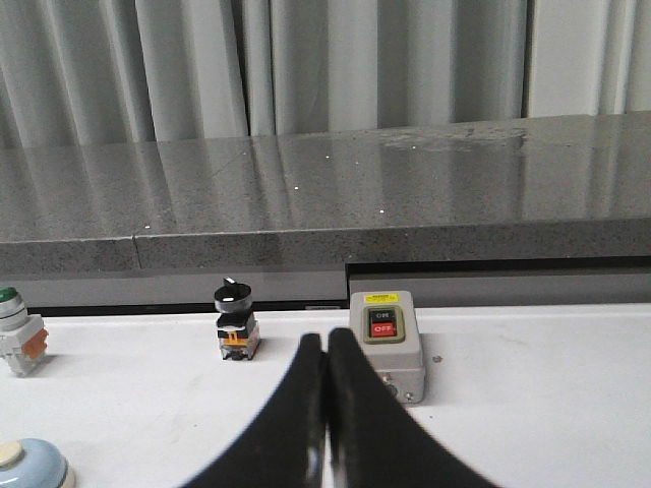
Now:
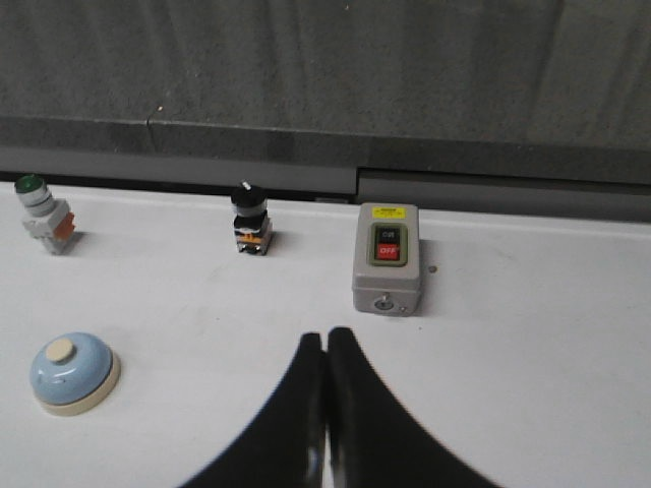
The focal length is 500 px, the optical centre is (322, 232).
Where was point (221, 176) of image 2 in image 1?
[206, 291]
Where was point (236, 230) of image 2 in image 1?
[219, 330]
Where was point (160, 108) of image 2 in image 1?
[147, 226]
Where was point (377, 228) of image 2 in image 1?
[370, 311]
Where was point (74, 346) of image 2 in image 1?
[23, 449]
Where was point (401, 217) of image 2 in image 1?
[394, 300]
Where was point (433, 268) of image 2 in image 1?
[438, 358]
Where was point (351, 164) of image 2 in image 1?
[339, 262]
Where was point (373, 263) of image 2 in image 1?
[369, 341]
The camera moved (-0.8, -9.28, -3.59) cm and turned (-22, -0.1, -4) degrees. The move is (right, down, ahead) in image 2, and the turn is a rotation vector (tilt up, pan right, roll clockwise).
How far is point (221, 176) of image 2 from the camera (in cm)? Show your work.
Same point in image 1: (206, 291)
Lens distortion: small
Corrected for the turn = (206, 291) rotated by (22, 0.1, 4) degrees = (206, 87)
Disparity in y = 87 − 176 = -89 px
Pixels from centre = 87 − 232 = -145 px
Depth = (focal length × move down − pixels from centre × move ahead) / disparity = (500 × (-9.28) − (-145) × (-3.59)) / (-89) = (-4640 − 520.55) / (-89) = -5160.55 / (-89) = 58.0 cm
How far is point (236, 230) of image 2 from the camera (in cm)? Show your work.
Same point in image 1: (219, 330)
Lens distortion: small
Corrected for the turn = (219, 330) rotated by (22, 0.1, 4) degrees = (220, 128)
Disparity in y = 128 − 230 = -102 px
Pixels from centre = 128 − 232 = -104 px
Depth = (focal length × move down − pixels from centre × move ahead) / disparity = (500 × (-9.28) − (-104) × (-3.59)) / (-102) = (-4640 − 373.36) / (-102) = -5013.36 / (-102) = 49.2 cm
